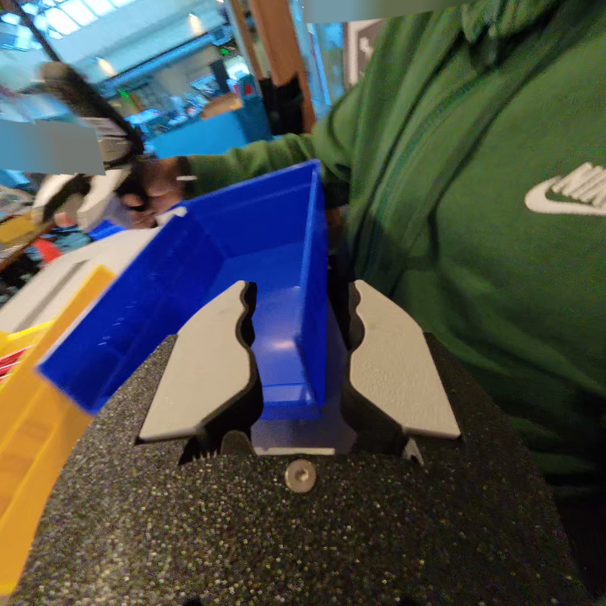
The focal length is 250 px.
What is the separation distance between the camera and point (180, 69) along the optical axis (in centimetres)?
475.1

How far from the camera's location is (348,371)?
0.252ft

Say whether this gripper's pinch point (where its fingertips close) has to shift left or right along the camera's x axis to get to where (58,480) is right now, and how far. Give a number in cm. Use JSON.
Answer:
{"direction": "left", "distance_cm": 5.0}

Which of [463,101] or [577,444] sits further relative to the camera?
[577,444]

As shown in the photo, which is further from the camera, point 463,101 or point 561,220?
point 463,101

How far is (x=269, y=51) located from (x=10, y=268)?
216.8 cm

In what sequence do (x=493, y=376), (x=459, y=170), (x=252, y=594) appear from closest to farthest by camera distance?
1. (x=252, y=594)
2. (x=459, y=170)
3. (x=493, y=376)

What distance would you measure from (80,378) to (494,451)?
277 millimetres

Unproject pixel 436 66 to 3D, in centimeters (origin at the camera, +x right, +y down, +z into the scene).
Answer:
(10.3, -18.3, 19.6)

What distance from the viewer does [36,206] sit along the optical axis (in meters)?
0.30

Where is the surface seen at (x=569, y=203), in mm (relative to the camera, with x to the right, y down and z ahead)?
(129, -48, 123)

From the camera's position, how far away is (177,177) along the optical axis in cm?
38.9

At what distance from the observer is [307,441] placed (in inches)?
7.70

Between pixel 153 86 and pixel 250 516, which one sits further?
pixel 153 86

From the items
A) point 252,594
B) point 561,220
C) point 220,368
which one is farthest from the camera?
point 561,220

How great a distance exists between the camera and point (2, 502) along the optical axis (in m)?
0.18

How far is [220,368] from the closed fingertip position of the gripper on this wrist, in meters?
0.08

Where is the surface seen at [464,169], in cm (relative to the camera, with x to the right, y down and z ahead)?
(10.2, -8.5, 16.1)

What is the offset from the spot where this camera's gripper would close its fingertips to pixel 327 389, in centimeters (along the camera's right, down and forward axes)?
(2.2, 8.5, 7.6)

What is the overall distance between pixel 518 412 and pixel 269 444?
7.78 inches

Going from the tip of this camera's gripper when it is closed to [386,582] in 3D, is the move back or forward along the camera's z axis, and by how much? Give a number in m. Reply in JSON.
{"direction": "back", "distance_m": 0.106}

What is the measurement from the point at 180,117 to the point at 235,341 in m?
6.42

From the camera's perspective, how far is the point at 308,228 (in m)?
0.21

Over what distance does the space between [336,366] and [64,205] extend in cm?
39.1

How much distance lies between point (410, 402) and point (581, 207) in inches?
5.36

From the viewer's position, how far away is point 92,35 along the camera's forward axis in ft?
14.13

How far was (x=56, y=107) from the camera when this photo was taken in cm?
395.3
